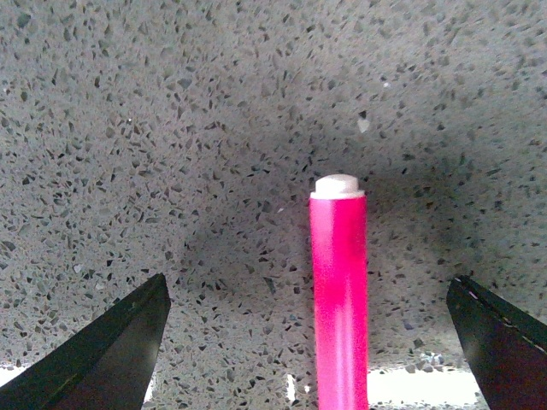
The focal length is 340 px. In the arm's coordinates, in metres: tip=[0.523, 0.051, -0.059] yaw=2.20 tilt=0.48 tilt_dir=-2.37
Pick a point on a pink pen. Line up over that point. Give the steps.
Pink pen: at (339, 289)
Spot straight below the gripper: (300, 281)
Error right in the picture ≈ 0.011 m
Error up in the picture ≈ 0.002 m
Picture right, in the arm's axes = (cos(yaw), sin(yaw)) = (cos(2.20), sin(2.20)) = (-0.589, 0.808)
Picture up, in the arm's axes = (-sin(yaw), cos(yaw)) = (-0.808, -0.589)
Move = error right · picture right + error up · picture up = 0.011 · (-0.589, 0.808) + 0.002 · (-0.808, -0.589) = (-0.008, 0.008) m
Goal = tip + move = (0.523, 0.051) + (-0.008, 0.008) = (0.515, 0.059) m
Length of the move = √((-0.008)² + 0.008²) = 0.011 m
Lined up before moving (within 0.02 m)? 0.011 < 0.02, so yes
